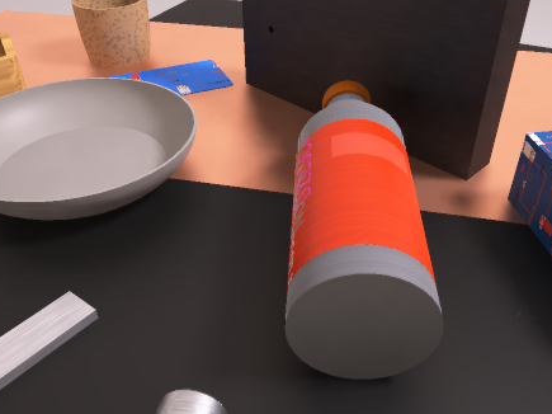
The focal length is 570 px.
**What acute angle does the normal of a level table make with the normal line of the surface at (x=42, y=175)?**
About 0 deg

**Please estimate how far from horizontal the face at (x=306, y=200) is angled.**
About 52 deg

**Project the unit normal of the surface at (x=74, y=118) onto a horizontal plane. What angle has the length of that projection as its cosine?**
About 51 deg

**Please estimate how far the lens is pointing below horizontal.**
About 37 deg

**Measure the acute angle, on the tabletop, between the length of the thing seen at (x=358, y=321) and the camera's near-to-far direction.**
About 4 deg

